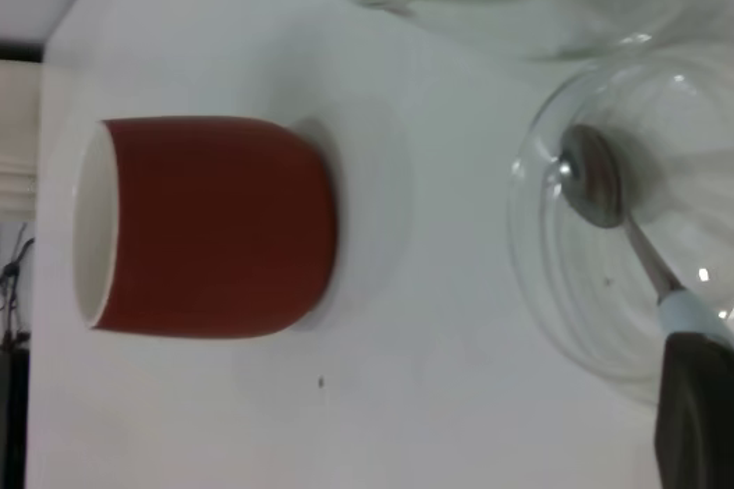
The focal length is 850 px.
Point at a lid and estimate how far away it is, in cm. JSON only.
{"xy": [541, 237], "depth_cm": 24.1}
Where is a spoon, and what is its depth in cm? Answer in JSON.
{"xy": [598, 180], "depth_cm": 21.5}
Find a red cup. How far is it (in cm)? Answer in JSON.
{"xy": [213, 226], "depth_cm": 31.4}
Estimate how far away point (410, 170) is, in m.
0.302
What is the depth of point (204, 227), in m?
0.312
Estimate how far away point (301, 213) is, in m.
0.335
